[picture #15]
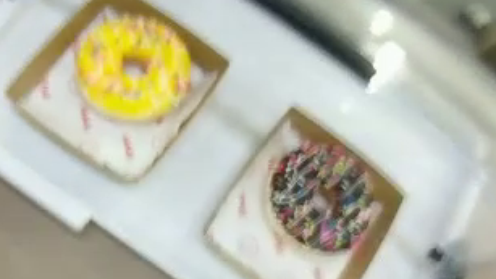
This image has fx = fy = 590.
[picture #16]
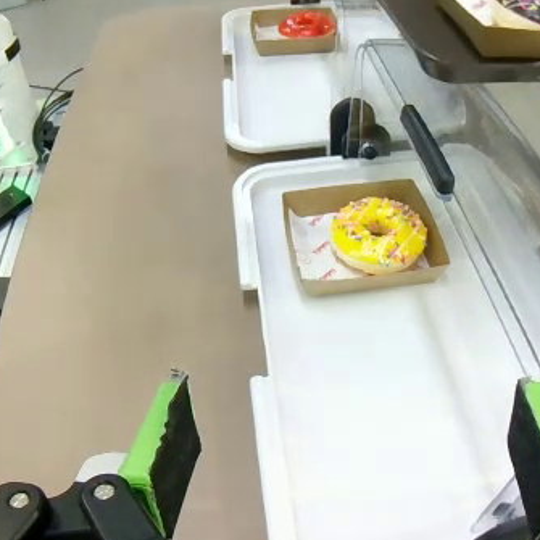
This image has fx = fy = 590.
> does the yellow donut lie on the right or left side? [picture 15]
left
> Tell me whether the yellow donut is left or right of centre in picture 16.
right
